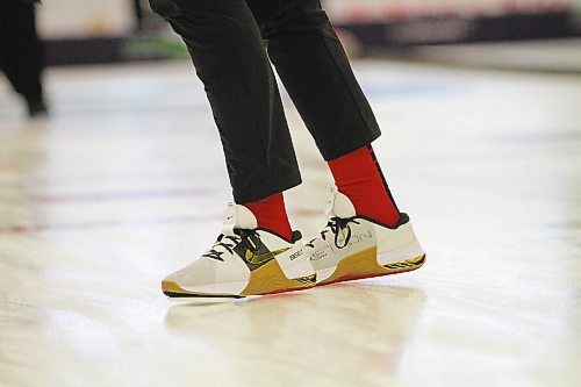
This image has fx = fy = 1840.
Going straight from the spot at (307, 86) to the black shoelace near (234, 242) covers 0.3 metres.
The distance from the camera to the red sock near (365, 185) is 3.4 metres.
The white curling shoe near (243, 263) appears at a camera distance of 3.4 metres.
